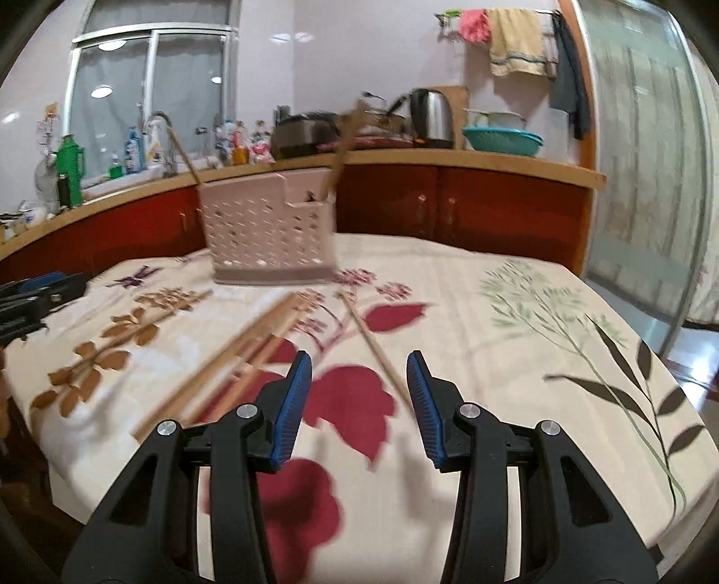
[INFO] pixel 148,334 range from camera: 25.4 cm
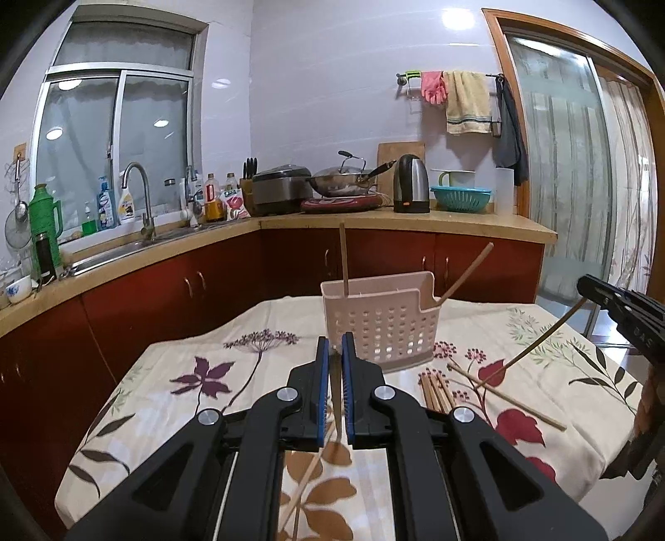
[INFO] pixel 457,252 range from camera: 74.4 cm
